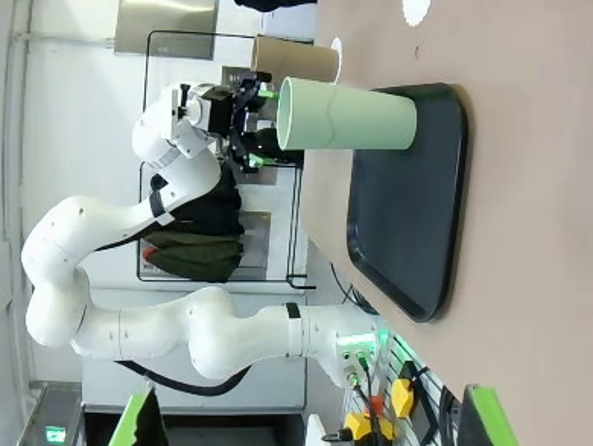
Query: Now find how far the spot at pixel (95,87) is from the spot at pixel (329,229). [m] A rough figure will do. Answer in JSON.
Result: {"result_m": 3.3}
Query: Roughly how far is the spot at pixel (190,280) from the spot at pixel (251,393) in the actual scene in m? A rough figure will do. Answer in JSON.
Result: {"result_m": 1.1}
Query: What's the depth to the spot at pixel (224,35) in m? A rough figure will do. Answer in JSON.
Result: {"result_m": 3.9}
Query: In this picture, how far from the camera is the spot at pixel (329,229) in m? A rough figure will do. Answer in JSON.
Result: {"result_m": 1.0}
Query: How far is the spot at pixel (224,35) to the spot at pixel (317,428) in m? A rough figure will do. Answer in JSON.
Result: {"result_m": 3.2}
Query: Please tell me the depth of the spot at pixel (317,428) as seen from the camera. [m] A rough figure will do. Answer in JSON.
Result: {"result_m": 1.4}
Query: How far away does the spot at pixel (251,393) sit from the point where this was shot in m? A rough figure will do. Answer in JSON.
Result: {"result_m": 4.6}
